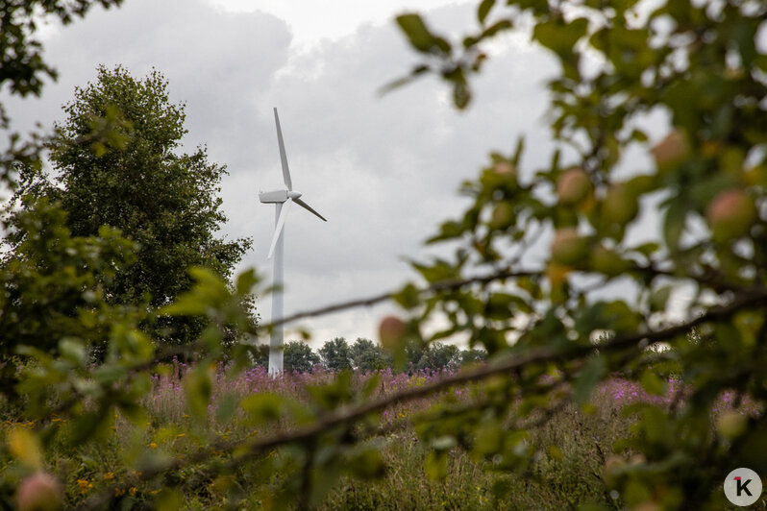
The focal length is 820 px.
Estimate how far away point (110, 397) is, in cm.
100.7
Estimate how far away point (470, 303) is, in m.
1.029
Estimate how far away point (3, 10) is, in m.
1.254
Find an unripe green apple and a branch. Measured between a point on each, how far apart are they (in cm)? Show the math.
Unripe green apple: pixel (730, 214), depth ≈ 95.2 cm
Branch: pixel (391, 294), depth ≈ 99.8 cm
Offset in the image plane ≈ 40.4 cm
Depth offset = 99.8 - 95.2 = 4.6 cm
Straight-line distance = sqrt(offset in the image plane^2 + depth offset^2) = sqrt(40.4^2 + 4.6^2) = 40.7 cm
